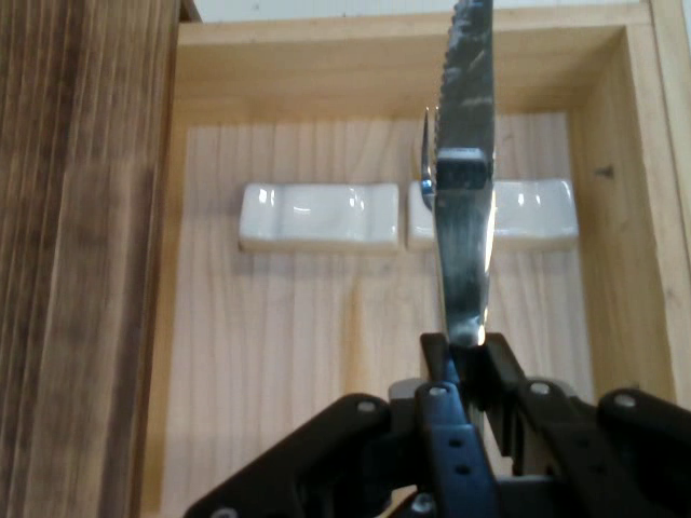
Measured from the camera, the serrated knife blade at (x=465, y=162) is 15.7 cm away.
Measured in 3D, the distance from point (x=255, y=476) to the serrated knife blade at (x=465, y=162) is 8.8 cm.
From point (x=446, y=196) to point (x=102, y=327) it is 21.8 cm.
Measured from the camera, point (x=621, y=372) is 36.7 cm away.
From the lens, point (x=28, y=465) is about 30.3 cm away.
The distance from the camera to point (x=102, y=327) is 31.9 cm.
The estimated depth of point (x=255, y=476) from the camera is 11.0 cm.
